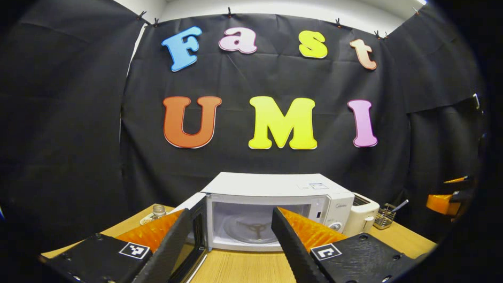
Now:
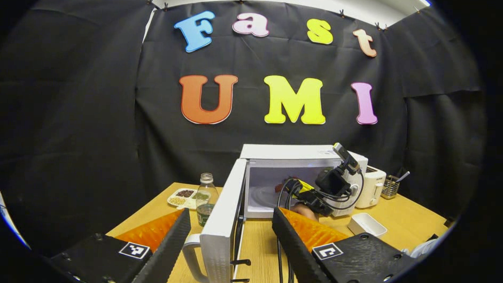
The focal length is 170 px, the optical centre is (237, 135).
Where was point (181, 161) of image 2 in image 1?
[162, 184]
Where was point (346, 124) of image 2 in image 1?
[341, 148]
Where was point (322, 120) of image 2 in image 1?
[313, 145]
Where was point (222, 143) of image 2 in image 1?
[203, 168]
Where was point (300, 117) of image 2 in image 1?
[288, 142]
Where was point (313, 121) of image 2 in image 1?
[303, 146]
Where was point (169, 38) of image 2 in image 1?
[156, 56]
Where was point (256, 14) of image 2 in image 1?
[245, 29]
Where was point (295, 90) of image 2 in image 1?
[284, 112]
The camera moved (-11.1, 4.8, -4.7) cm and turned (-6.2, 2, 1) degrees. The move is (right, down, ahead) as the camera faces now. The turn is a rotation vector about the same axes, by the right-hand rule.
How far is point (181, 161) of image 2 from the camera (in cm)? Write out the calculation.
Match in image 1: (162, 184)
Lens distortion: too large to triangulate
Estimated depth ~ 81.5 cm
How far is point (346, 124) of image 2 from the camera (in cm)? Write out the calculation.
Match in image 1: (341, 148)
Lens distortion: too large to triangulate
Estimated depth ~ 80.6 cm
